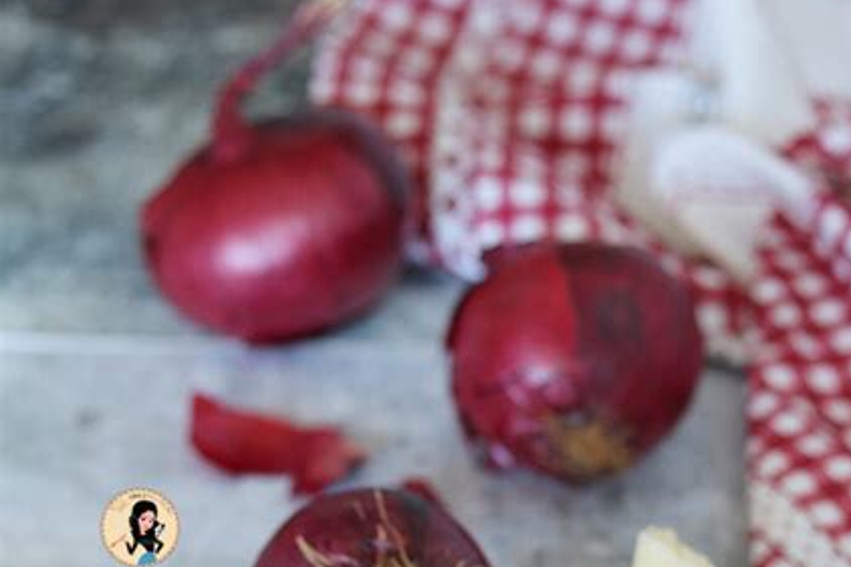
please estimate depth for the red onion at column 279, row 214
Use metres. 0.873 m.
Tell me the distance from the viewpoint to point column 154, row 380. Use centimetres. 91.1 cm.
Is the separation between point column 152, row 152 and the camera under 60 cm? No.
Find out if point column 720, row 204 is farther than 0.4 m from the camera Yes.
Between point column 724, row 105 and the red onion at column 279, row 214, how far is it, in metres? 0.167 m.
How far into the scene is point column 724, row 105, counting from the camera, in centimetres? 94.6 cm.
